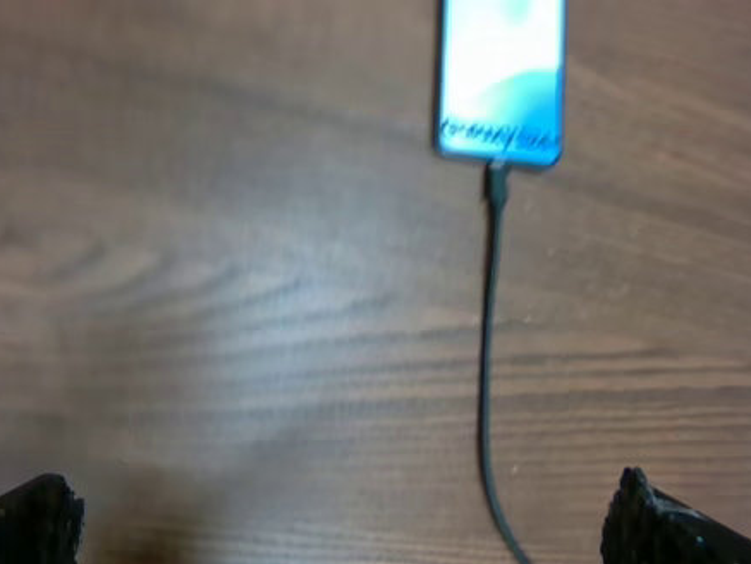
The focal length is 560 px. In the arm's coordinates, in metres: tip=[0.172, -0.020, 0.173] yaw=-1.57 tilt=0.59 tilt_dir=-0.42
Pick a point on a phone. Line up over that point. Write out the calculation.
Phone: pixel (504, 35)
Going straight down, the gripper lands at: (246, 408)
Gap right in the picture ≈ 0.136 m
Gap up in the picture ≈ 0.205 m
Picture right, in the arm's axes = (cos(yaw), sin(yaw)) = (cos(-1.57), sin(-1.57)) = (0.001, -1.000)
Picture up, in the arm's axes = (-sin(yaw), cos(yaw)) = (1.000, 0.001)
Move = gap right * picture right + gap up * picture up = 0.136 * (0.001, -1.000) + 0.205 * (1.000, 0.001) = (0.205, -0.136) m
Goal = tip + move = (0.172, -0.020) + (0.205, -0.136) = (0.377, -0.156) m
Distance to move = sqrt(0.205^2 + (-0.136)^2) = 0.246 m
Lined up before moving (within 0.02 m)? 0.246 >= 0.02, so no
